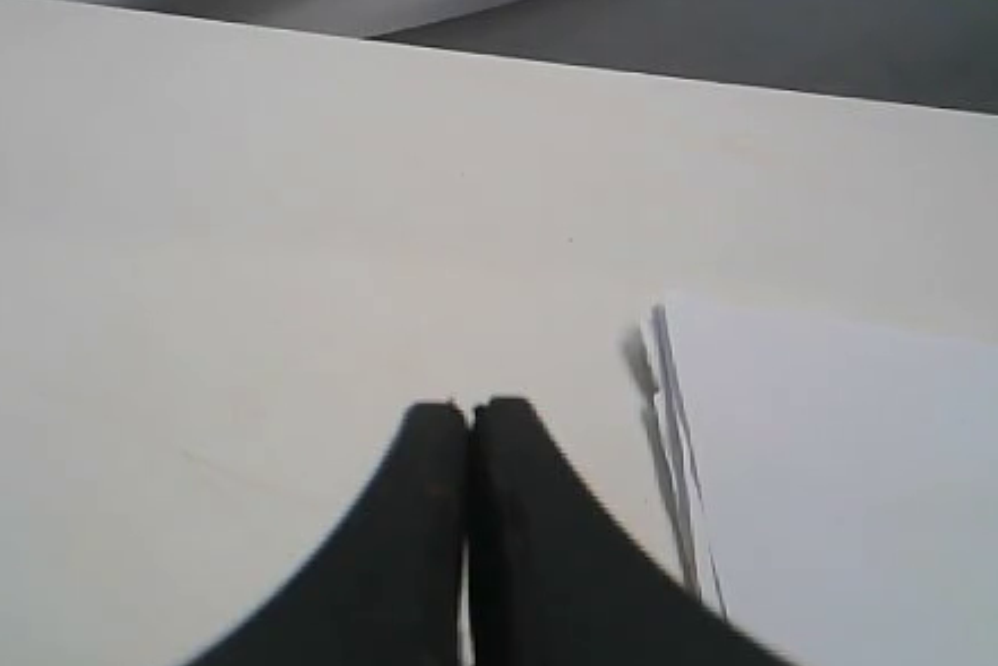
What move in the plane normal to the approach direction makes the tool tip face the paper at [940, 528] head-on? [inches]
right by 6 in, down by 6 in
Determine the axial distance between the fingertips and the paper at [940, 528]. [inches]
9 in
